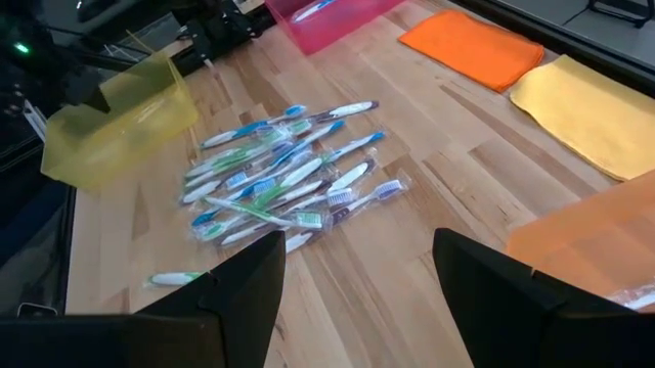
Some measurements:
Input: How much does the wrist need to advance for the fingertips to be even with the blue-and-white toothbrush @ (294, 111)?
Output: 42.1 cm.
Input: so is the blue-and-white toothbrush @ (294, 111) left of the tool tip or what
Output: Yep.
